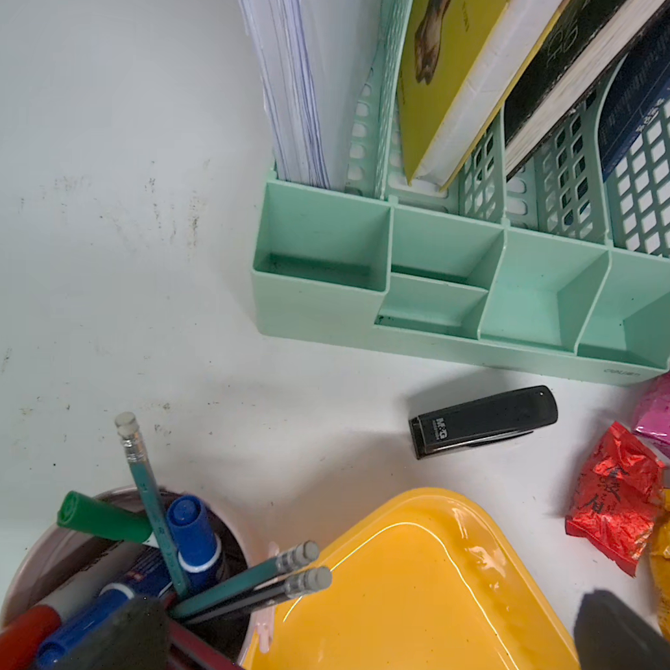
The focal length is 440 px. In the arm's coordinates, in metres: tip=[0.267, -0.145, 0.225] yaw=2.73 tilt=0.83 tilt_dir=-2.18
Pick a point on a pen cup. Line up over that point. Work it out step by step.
Pen cup: pixel (64, 548)
Going straight down, the gripper lands at: (337, 582)
Error right in the picture: about -0.113 m
Error up in the picture: about 0.009 m
Picture right, in the arm's axes = (cos(yaw), sin(yaw)) = (cos(2.73), sin(2.73)) = (-0.916, 0.400)
Picture up, in the arm's axes = (-sin(yaw), cos(yaw)) = (-0.400, -0.916)
Move = error right * picture right + error up * picture up = -0.113 * (-0.916, 0.400) + 0.009 * (-0.400, -0.916) = (0.100, -0.053) m
New position = tip + move = (0.267, -0.145) + (0.100, -0.053) = (0.367, -0.198) m
Distance to move = sqrt(0.100^2 + (-0.053)^2) = 0.113 m
Lined up already (within 0.02 m)? 0.113 >= 0.02, so no
